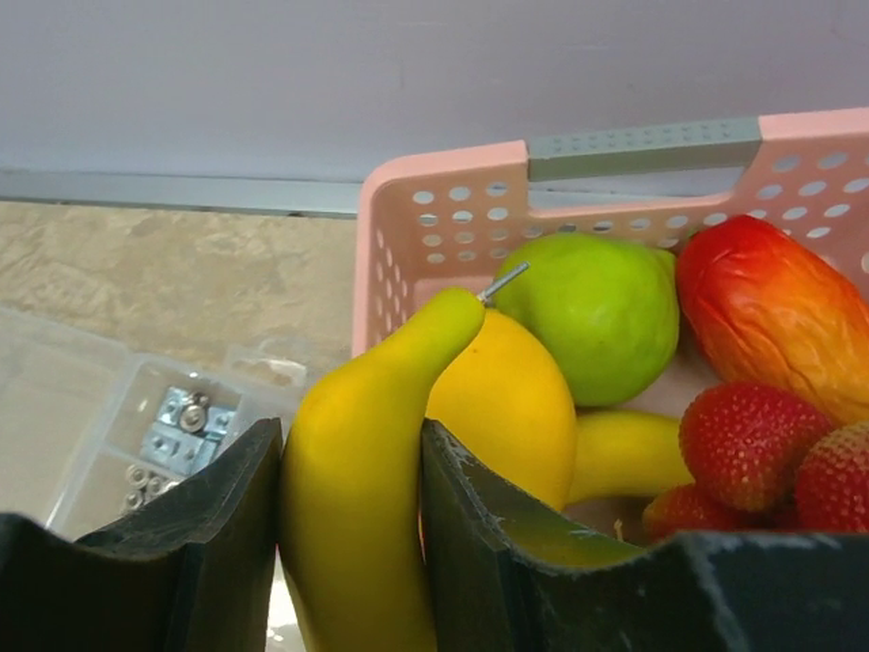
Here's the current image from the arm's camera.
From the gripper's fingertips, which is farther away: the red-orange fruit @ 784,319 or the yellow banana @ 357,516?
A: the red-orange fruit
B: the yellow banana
A
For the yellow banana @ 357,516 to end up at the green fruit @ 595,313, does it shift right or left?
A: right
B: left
A
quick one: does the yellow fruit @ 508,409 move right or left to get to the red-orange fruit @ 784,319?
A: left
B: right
B
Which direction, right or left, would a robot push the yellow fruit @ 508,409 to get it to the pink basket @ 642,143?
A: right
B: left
A
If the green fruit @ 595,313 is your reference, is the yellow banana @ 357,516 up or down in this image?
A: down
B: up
A
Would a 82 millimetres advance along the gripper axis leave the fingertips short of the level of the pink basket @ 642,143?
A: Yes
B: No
A
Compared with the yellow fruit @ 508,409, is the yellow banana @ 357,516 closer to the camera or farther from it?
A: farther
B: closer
B
